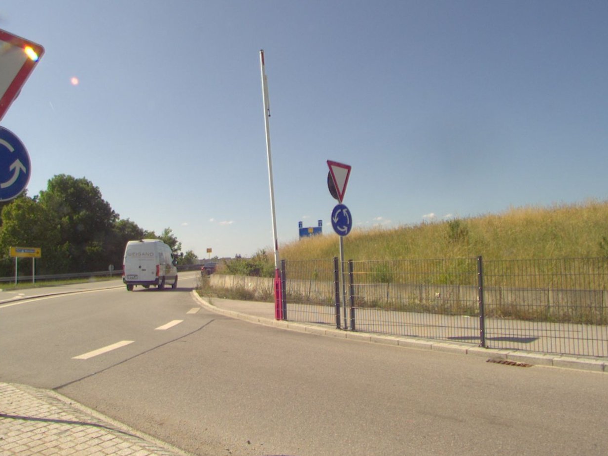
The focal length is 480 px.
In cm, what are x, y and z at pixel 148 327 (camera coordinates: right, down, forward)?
(-328, 202, 983)

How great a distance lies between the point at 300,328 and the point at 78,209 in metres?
60.2

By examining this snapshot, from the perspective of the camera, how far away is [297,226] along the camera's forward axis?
72707 millimetres

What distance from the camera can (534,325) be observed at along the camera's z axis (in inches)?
429

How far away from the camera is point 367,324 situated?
10.6 m

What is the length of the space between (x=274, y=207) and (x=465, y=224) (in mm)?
15890

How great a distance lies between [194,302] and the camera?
16.2m

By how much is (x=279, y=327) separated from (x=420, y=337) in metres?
2.84

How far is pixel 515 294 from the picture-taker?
12.2m

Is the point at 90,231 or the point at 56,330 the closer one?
the point at 56,330

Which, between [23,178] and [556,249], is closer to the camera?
[23,178]

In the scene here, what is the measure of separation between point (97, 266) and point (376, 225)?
1714 inches

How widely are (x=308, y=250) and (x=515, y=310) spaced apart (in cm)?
1338

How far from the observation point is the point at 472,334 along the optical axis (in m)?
9.33

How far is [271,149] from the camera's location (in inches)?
434

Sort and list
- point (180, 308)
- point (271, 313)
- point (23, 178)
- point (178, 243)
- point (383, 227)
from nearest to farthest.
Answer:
point (23, 178) → point (271, 313) → point (180, 308) → point (383, 227) → point (178, 243)

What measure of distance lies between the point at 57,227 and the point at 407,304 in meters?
46.7

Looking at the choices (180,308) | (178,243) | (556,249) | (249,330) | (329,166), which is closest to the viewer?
(329,166)

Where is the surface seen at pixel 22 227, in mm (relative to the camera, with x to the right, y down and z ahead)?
(-29024, -152, 46768)

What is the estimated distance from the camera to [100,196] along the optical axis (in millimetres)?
66153

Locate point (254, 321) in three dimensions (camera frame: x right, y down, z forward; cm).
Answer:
(-114, 205, 1092)

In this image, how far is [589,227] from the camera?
1868cm

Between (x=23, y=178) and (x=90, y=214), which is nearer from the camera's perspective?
(x=23, y=178)
